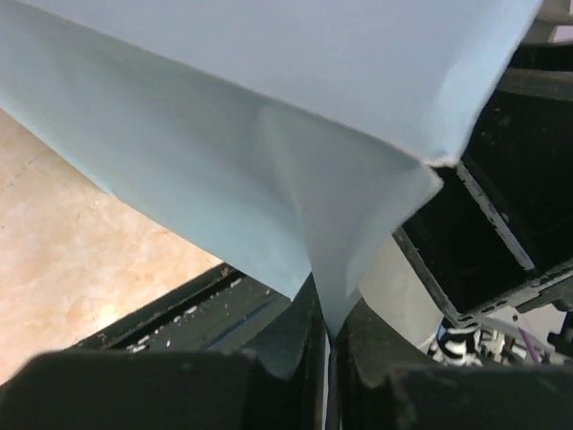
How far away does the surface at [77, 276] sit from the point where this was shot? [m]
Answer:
0.344 m
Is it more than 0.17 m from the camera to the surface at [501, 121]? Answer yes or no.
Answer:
No
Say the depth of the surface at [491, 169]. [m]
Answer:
0.103 m
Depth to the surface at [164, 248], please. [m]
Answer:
0.402 m
